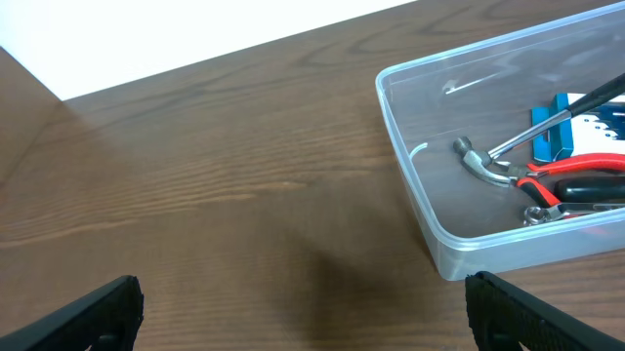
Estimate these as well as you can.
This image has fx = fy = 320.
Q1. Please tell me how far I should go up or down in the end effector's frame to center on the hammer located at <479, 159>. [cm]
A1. Move the gripper 4.8 cm down.

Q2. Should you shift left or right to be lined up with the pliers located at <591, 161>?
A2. Hmm, right.

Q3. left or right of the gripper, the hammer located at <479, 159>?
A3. Right, no doubt.

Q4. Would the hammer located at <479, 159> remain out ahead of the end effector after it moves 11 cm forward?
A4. yes

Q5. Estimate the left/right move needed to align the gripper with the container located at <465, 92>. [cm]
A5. For the container located at <465, 92>: 15.4 cm right.

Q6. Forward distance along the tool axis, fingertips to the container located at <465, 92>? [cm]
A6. Roughly 25.7 cm ahead of the tips.

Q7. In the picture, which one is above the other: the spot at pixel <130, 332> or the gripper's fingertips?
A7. In the picture, the gripper's fingertips are above the spot at pixel <130, 332>.

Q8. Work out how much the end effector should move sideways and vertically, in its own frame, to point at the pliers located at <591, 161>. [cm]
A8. Go 24.1 cm right and 3.6 cm down.

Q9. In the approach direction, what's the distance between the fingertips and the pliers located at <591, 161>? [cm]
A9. 18.1 cm forward.

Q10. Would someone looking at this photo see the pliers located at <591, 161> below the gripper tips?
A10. No.

